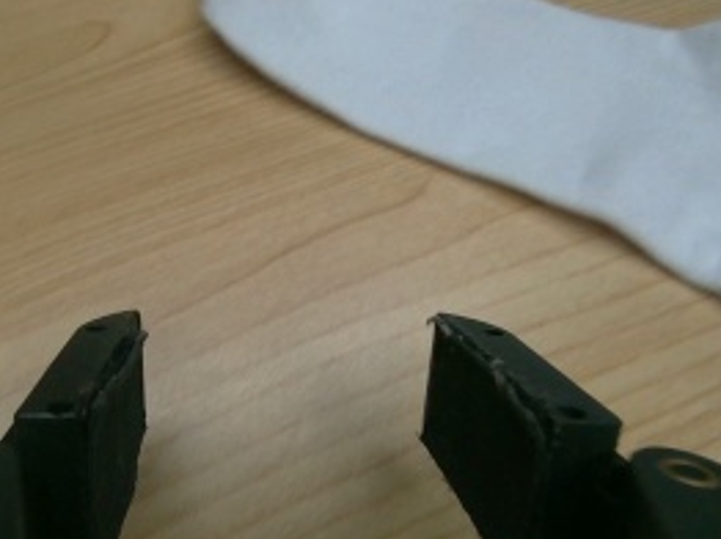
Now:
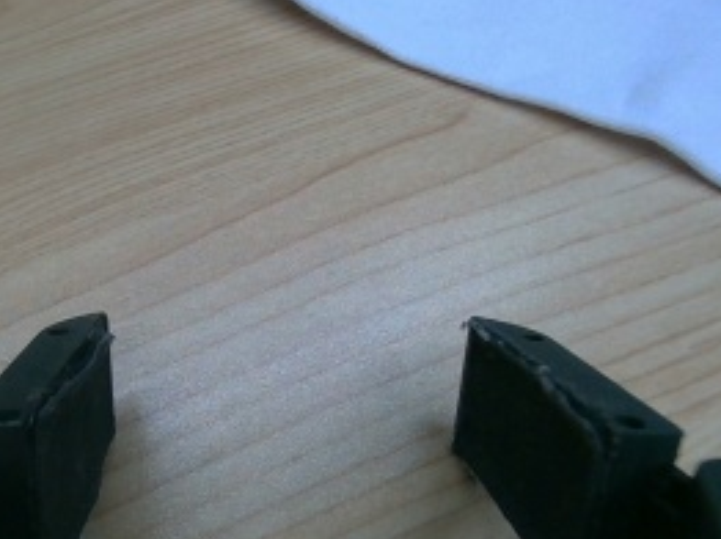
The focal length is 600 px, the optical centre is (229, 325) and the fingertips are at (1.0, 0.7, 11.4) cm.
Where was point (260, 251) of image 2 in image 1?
[216, 338]
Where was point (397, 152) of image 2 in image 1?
[354, 230]
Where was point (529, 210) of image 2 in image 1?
[485, 293]
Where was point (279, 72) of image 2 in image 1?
[238, 142]
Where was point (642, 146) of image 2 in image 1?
[594, 225]
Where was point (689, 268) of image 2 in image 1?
[638, 357]
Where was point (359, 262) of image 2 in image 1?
[316, 350]
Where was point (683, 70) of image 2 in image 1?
[636, 147]
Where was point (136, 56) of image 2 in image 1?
[94, 122]
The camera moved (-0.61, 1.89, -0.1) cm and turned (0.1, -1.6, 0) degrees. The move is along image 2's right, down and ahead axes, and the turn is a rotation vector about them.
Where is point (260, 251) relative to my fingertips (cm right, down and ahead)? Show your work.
Match in image 1: (216, 338)
Lens distortion: small
Corrected for the turn = (216, 338) rotated by (-0.1, 1.6, 0) degrees = (233, 339)
Disparity in y = 339 − 251 = 88 px
Pixels from centre = 339 − 325 = 14 px
Depth = (focal length × move down − pixels from centre × move ahead) / disparity = (600 × 1.89 − 14 × (-0.1)) / 88 = (1134 − (-1.4)) / 88 = 1135.4 / 88 = 12.9 cm
Right of the camera = (x − centre x) × depth / focal length = (260 − 229) × 12.9 / 600 = 0.7 cm
Down from the camera = (y − centre y) × depth / focal length = (251 − 325) × 12.9 / 600 = -1.6 cm
From the fingertips = (right, down, depth) − fingertips = (0.7, -1.6, 12.9) − (1.0, 0.7, 11.4) = (-0.3, -2.3, 1.5) cm
Is that point where the fingertips would close? no
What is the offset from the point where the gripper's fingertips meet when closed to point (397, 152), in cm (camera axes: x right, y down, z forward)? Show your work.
Match in image 1: (354, 230)
Lens distortion: small
Corrected for the turn = (354, 230) rotated by (-0.1, 1.6, 0) degrees = (372, 230)
Disparity in y = 230 − 152 = 78 px
Pixels from centre = 230 − 325 = -95 px
Depth = (focal length × move down − pixels from centre × move ahead) / disparity = (600 × 1.89 − (-95) × (-0.1)) / 78 = (1134 − 9.5) / 78 = 1124.5 / 78 = 14.4 cm
Right of the camera = (x − centre x) × depth / focal length = (397 − 229) × 14.4 / 600 = 4.0 cm
Down from the camera = (y − centre y) × depth / focal length = (152 − 325) × 14.4 / 600 = -4.2 cm
From the fingertips = (right, down, depth) − fingertips = (4.0, -4.2, 14.4) − (1.0, 0.7, 11.4) = (3.0, -4.9, 3.0) cm
Is that point where the fingertips would close? no
